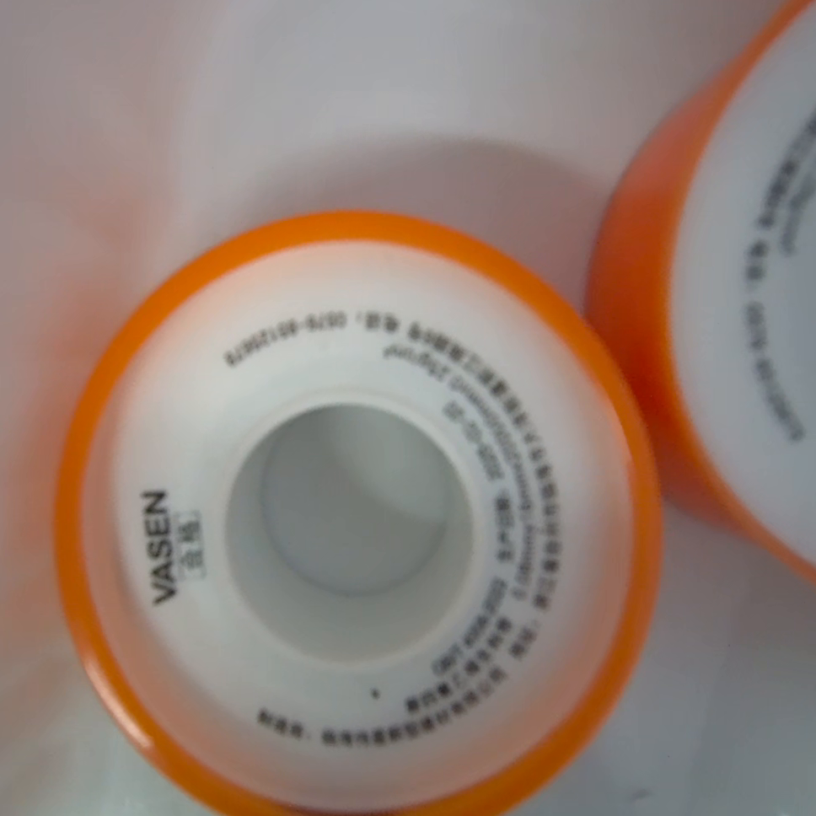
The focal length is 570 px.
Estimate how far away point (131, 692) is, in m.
0.070
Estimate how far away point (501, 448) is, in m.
0.068
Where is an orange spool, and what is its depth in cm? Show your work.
Position in the image: (254, 754)
Endpoints: (101, 360), (613, 702)
Span in pixels = √((613 − 101)² + (702 − 360)²) = 616 px
Real span ≈ 7.2 cm
Depth = focal length × real span ÷ span in pixels = 570 × 7.2 ÷ 616 = 6.7 cm
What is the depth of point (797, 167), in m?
0.061
